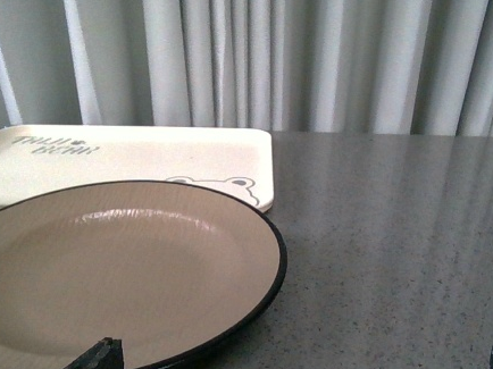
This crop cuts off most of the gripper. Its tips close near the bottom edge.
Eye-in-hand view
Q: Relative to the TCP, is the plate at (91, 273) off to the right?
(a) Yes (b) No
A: (b)
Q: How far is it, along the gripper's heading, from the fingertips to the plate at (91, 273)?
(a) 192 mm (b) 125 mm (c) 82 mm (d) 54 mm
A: (a)
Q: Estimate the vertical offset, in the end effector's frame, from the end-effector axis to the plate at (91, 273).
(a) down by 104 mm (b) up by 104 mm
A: (a)
